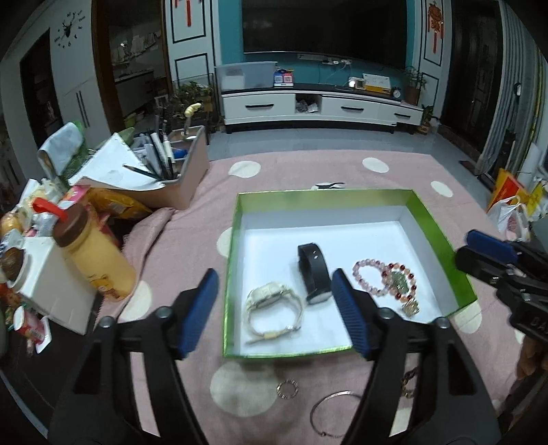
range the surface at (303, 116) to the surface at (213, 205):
5.3 feet
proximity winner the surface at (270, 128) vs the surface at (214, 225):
The surface at (214, 225)
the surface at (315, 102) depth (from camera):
5.5 feet
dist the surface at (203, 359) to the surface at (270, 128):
6.1 feet
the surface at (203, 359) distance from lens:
0.6 feet
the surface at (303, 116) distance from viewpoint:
5.5 feet
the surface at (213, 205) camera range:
1.2 feet
